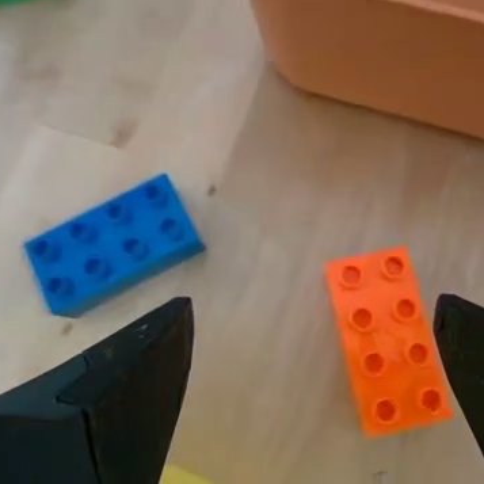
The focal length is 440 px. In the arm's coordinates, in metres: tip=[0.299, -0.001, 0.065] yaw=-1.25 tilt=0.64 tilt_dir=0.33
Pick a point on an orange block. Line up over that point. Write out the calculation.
Orange block: pixel (385, 340)
Where the gripper would land: (299, 342)
Offset right in the picture ≈ 0.029 m
Offset up in the picture ≈ 0.000 m
Picture right, in the arm's axes = (cos(yaw), sin(yaw)) = (cos(-1.25), sin(-1.25)) = (0.315, -0.949)
Picture up, in the arm's axes = (-sin(yaw), cos(yaw)) = (0.949, 0.315)
Move = offset right × picture right + offset up × picture up = 0.029 × (0.315, -0.949) + 0.000 × (0.949, 0.315) = (0.009, -0.028) m
Goal = tip + move = (0.299, -0.001) + (0.009, -0.028) = (0.308, -0.029) m
Distance to move = √(0.009² + (-0.028)²) = 0.029 m
Already lined up (within 0.02 m)? 0.029 ≥ 0.02, so no
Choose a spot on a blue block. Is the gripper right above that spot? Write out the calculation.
Blue block: pixel (111, 243)
Where the gripper would land: (299, 342)
Offset right in the picture ≈ -0.073 m
Offset up in the picture ≈ 0.036 m
Picture right, in the arm's axes = (cos(yaw), sin(yaw)) = (cos(-1.25), sin(-1.25)) = (0.315, -0.949)
Picture up, in the arm's axes = (-sin(yaw), cos(yaw)) = (0.949, 0.315)
Move = offset right × picture right + offset up × picture up = -0.073 × (0.315, -0.949) + 0.036 × (0.949, 0.315) = (0.011, 0.081) m
Goal = tip + move = (0.299, -0.001) + (0.011, 0.081) = (0.310, 0.080) m
Distance to move = √(0.011² + 0.081²) = 0.082 m
Lined up (within 0.02 m)? 0.082 ≥ 0.02, so no
